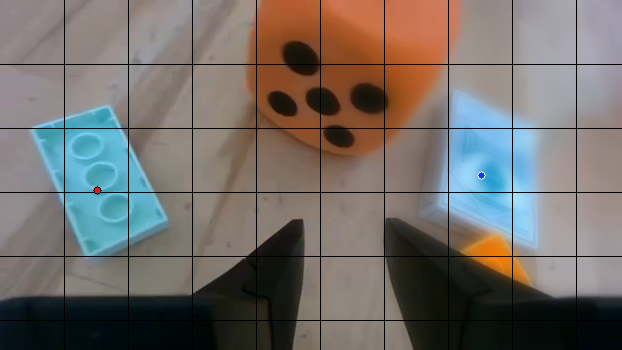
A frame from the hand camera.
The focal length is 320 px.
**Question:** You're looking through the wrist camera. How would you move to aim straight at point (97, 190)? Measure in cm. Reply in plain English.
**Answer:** You'd go 10.0 cm left and 0.5 cm up.

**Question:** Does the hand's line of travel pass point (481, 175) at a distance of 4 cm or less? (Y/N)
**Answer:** N

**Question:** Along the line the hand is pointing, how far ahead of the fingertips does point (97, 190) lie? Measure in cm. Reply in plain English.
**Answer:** Approx. 2.4 cm.

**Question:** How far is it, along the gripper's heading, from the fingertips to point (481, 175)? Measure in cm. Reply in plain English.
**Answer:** 7.6 cm forward.

